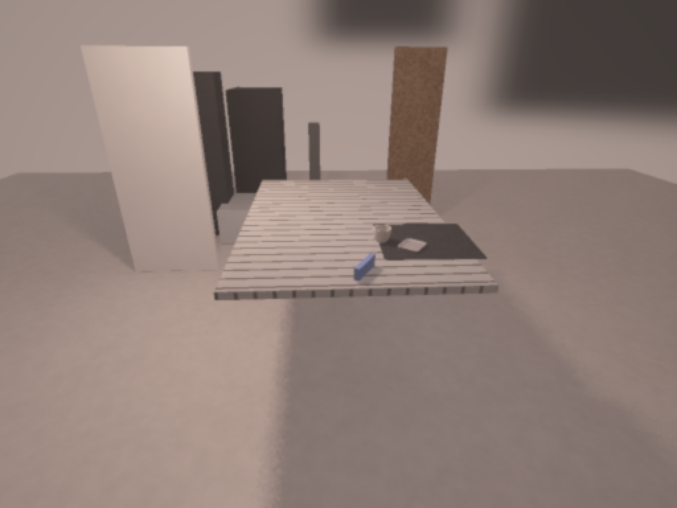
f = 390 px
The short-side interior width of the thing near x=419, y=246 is 73 millimetres.
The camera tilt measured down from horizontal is 25 deg.
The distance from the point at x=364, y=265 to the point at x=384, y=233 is 254 millimetres.
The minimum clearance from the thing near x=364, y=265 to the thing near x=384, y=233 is 166 millimetres.
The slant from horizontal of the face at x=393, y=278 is 0 deg.
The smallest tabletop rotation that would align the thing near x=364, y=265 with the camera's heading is 28 deg.
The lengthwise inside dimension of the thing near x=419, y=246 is 86 millimetres.
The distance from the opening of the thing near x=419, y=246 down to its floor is 8 millimetres.
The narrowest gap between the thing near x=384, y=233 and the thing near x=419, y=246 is 49 millimetres.
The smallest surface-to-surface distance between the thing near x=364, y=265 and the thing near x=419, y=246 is 153 millimetres.
